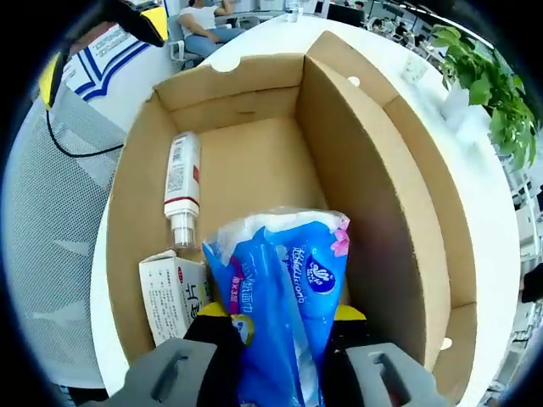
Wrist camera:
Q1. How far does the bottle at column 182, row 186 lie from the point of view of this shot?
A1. 13.4 cm

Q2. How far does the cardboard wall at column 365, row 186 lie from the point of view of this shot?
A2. 10.1 cm

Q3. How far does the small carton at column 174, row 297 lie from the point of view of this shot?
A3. 7.8 cm

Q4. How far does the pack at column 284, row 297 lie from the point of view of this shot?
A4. 6.6 cm

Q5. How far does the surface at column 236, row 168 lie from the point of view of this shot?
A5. 17.3 cm

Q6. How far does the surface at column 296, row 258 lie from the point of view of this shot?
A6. 7.3 cm

